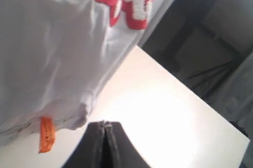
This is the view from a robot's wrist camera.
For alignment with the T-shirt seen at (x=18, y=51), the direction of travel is left.
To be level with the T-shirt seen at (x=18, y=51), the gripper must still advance 5.4 inches.
